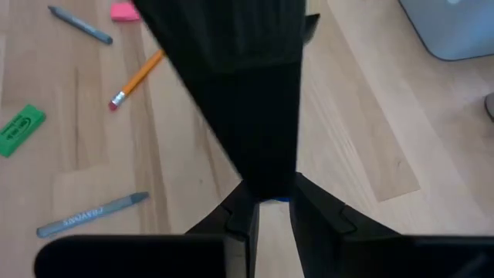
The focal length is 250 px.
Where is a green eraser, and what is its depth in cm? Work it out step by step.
Location: (23, 124)
Edge pixels: (10, 121), (26, 137)
Apparent span = sqrt((26 - 10)^2 + (137 - 121)^2) = 23 px
Actual span: about 2.1 cm
Depth = focal length * actual span / apparent span = 250 * 2.1 / 23 = 22.8 cm
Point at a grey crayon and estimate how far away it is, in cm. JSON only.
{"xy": [117, 205], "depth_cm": 21.1}
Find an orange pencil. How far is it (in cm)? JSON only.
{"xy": [119, 97], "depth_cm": 24.6}
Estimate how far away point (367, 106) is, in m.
0.27
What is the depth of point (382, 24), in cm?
31.4
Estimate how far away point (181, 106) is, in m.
0.25
